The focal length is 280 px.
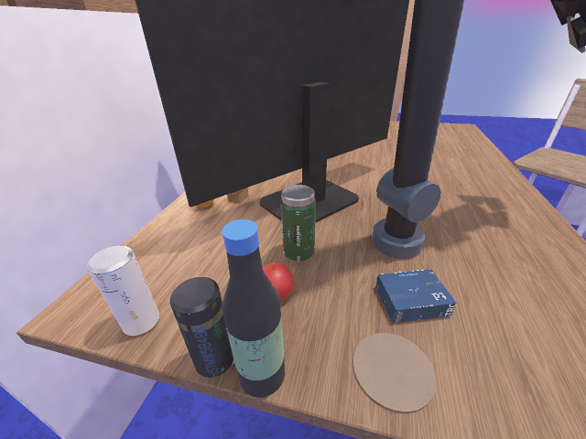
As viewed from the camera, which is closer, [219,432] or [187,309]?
[187,309]

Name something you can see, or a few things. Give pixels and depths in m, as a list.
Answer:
- jar (298, 221): 0.492 m
- can (124, 289): 0.371 m
- box (414, 295): 0.433 m
- coaster (394, 372): 0.364 m

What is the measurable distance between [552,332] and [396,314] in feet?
0.738

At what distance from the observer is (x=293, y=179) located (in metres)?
0.850

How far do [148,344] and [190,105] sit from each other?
1.203 feet

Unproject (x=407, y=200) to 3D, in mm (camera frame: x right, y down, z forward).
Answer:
(193, -31, 478)

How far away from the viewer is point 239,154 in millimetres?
546

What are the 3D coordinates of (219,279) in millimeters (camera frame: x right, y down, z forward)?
(-133, 108, 514)

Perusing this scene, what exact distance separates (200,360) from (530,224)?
71.9 cm

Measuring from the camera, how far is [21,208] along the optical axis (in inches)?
23.07

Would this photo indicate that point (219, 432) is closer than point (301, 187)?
No

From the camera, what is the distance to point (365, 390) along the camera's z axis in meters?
0.348

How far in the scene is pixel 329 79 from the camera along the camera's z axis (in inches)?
23.83

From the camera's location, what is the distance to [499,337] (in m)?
0.407

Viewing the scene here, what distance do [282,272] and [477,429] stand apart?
0.298 m

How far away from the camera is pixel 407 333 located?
0.415 meters

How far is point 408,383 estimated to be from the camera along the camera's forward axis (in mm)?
353
